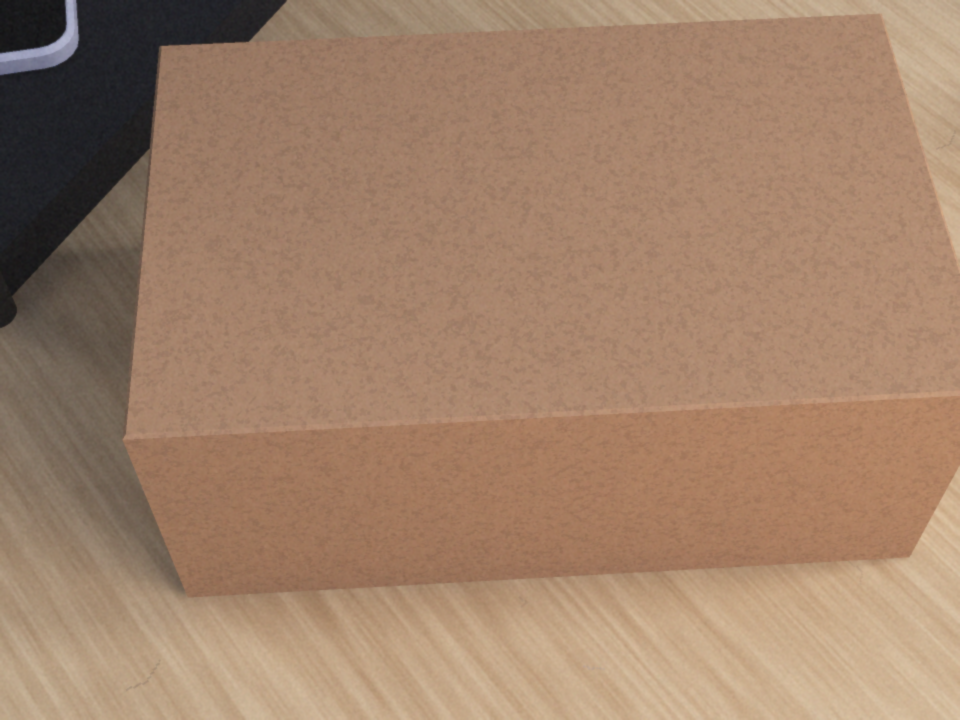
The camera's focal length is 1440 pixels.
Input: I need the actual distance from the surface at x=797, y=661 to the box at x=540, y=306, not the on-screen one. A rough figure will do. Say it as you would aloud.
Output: Eleven centimetres
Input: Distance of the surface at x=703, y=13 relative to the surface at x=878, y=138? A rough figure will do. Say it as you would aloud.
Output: Fifteen centimetres
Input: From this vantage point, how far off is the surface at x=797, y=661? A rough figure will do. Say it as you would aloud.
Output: Thirty-five centimetres
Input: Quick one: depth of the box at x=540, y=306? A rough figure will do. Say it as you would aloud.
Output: Thirty-one centimetres
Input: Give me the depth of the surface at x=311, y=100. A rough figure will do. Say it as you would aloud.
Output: Thirty-five centimetres
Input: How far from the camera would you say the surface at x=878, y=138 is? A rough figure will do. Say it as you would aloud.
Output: Thirty-four centimetres
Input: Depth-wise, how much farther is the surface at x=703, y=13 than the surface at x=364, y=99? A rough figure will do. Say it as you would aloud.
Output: Thirteen centimetres
